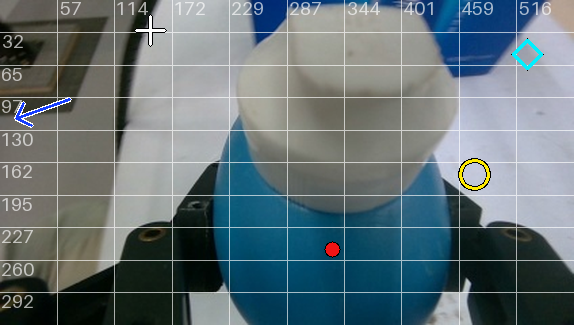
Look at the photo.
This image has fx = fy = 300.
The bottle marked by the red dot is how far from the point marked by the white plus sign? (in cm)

40.1

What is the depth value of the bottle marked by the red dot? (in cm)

5.9

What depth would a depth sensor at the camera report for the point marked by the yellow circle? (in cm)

25.5

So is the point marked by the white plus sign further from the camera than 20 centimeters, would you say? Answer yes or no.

yes

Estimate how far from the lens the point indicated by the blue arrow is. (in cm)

111.1

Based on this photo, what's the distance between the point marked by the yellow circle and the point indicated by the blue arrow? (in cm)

147.5

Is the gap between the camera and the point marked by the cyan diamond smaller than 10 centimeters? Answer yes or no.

no

